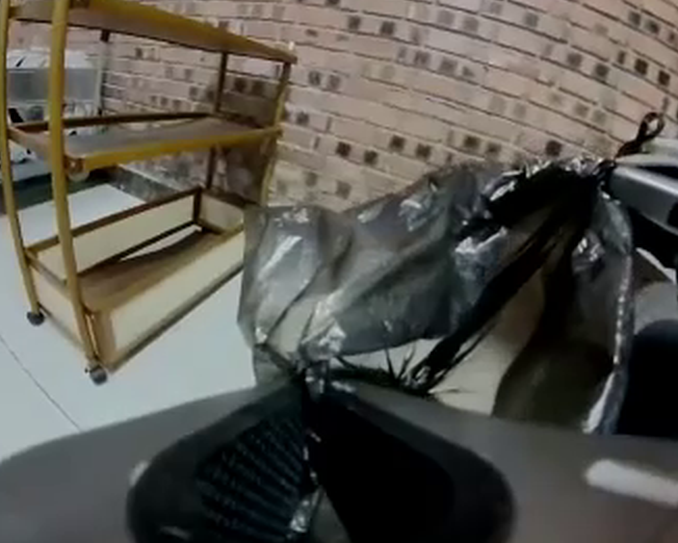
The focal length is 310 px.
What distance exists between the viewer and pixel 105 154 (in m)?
0.354

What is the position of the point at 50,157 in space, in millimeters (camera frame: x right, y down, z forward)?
(-383, -144, 300)

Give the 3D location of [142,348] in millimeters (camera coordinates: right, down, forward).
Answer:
(-445, 189, 640)

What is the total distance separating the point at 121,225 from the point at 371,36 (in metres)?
0.886

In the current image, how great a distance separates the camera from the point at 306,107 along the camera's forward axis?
86.4cm

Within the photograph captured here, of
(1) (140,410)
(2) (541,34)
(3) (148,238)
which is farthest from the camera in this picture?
(3) (148,238)

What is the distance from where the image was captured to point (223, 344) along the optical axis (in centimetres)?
73.6

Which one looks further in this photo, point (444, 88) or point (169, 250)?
point (169, 250)

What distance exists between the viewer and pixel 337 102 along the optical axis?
0.836 meters

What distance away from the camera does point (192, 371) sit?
643mm

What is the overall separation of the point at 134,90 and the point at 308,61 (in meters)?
0.794

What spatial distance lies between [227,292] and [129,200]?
75.8 centimetres

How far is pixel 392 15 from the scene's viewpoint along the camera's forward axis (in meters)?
0.685

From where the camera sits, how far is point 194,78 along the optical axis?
0.914 meters

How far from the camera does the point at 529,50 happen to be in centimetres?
63.8

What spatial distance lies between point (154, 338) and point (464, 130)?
0.959 metres

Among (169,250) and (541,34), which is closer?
(541,34)

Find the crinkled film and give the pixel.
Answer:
(429, 263)
